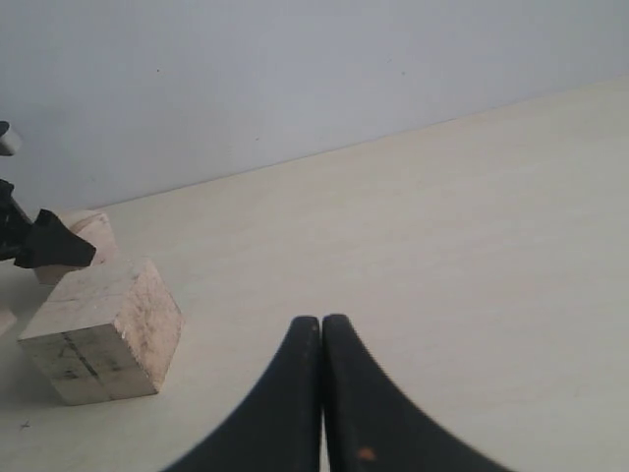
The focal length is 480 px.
how far away is point (x=28, y=303) from the camera in this shot
No need to be exact. Answer: 539 millimetres
Say which is more distant from the camera: point (x=616, y=162) or point (x=350, y=361). Answer: Point (x=616, y=162)
Tell me the distance from the viewpoint to point (x=573, y=85). No need to be exact. Answer: 644 millimetres
Taking 200 millimetres as the threshold, is point (x=601, y=189) beyond it from the camera? Reply YES or NO. Answer: YES
How far from the camera would you say point (x=93, y=250) is? No need to be exact. Answer: 467 millimetres
Give me the range from the camera to point (x=477, y=223). No need to be exact. Answer: 462 millimetres
Compute the norm of the vector from point (x=477, y=223) to point (x=350, y=361). No need to be exact. Answer: 399 millimetres
